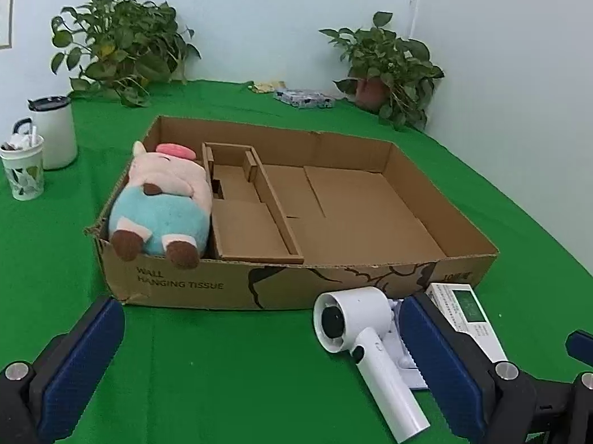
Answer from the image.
If the camera pans right, will the plush pig drift toward the middle of the frame?
A. no
B. yes
=> A.
Suppose the image is mirrored so that its left and right trade places. Is the plush pig then on the left or right side?
A. right
B. left
=> A.
